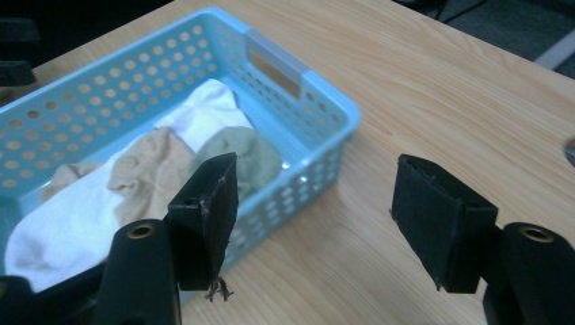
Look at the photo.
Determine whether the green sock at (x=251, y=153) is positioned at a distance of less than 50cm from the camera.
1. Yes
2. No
1.

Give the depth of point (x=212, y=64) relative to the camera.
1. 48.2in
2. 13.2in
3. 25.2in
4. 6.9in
2.

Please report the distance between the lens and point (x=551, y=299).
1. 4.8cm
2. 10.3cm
1.

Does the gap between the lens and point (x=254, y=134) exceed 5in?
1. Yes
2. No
1.

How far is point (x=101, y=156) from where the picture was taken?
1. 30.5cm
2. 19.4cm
1.

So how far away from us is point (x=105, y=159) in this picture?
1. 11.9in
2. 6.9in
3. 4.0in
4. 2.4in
1.

